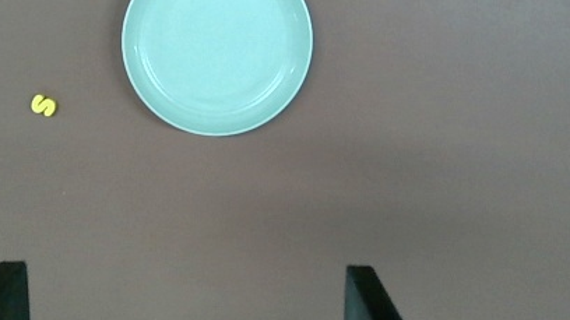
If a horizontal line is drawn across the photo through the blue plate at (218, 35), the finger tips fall below it.
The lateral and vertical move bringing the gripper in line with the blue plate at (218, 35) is 0.006 m right and 0.059 m up.
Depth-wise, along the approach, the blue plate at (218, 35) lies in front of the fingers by 0.426 m.
